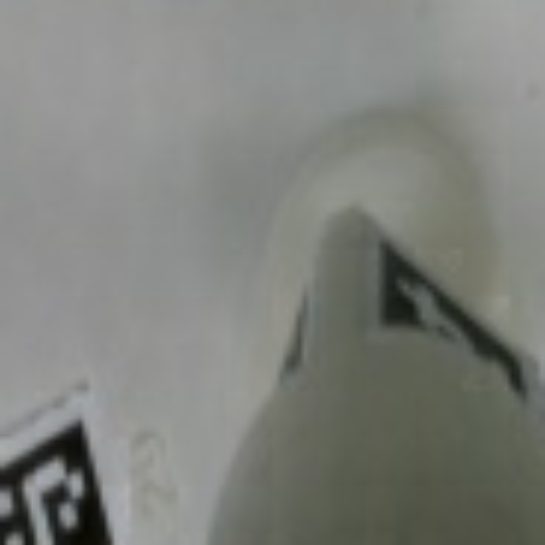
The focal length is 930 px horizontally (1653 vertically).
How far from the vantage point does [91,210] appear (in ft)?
0.525

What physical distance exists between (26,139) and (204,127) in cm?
3.0

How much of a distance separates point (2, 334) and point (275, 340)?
46 millimetres

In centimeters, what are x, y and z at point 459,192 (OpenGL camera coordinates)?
(3.1, 0.8, -15.6)

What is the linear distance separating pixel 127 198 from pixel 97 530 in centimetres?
3.4

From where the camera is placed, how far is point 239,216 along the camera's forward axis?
0.521 feet

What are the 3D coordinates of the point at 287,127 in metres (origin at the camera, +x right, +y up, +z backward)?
(0.003, 0.014, -0.157)

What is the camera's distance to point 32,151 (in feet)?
0.524

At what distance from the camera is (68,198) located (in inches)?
6.30

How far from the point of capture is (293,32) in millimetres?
155

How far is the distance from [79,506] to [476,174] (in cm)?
7.6

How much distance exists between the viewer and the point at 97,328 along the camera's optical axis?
0.162 meters

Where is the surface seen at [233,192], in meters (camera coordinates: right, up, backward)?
(-0.006, 0.008, -0.158)

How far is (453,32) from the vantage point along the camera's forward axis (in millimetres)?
154

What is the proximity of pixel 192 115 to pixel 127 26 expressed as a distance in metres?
0.013

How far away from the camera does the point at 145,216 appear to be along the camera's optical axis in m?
0.160

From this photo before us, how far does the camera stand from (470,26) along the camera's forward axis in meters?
0.153

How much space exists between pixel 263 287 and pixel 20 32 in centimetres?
4.6
